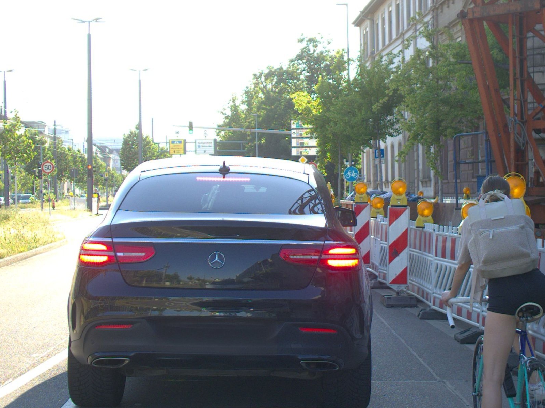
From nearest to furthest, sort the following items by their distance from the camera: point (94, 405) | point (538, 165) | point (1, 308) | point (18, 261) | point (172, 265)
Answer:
point (172, 265)
point (94, 405)
point (1, 308)
point (538, 165)
point (18, 261)

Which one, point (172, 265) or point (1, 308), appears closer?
point (172, 265)

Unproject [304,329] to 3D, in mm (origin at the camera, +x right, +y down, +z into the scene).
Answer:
(191, 743, 6944)

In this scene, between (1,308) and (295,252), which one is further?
(1,308)

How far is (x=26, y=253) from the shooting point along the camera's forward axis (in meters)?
24.2

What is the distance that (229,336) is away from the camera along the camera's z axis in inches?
278

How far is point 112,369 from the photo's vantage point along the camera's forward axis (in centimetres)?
742

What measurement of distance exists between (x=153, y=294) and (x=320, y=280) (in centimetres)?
101

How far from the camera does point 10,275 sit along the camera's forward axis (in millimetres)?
19849

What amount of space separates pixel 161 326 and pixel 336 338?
1.05m

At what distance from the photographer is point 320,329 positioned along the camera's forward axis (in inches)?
277

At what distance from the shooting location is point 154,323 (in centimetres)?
698

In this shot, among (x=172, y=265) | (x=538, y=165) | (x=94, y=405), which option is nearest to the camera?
(x=172, y=265)

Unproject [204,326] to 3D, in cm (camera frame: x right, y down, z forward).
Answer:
(-40, 73, 697)

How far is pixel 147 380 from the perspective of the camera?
784 centimetres

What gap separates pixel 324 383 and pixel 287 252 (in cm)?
130

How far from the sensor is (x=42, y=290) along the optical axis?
16794 millimetres

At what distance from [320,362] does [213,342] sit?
657mm

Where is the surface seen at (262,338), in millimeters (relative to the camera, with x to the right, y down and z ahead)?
(-59, 795, 6957)

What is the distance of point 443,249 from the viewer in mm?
13619

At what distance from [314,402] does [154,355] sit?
148 cm

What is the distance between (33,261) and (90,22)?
53040 millimetres
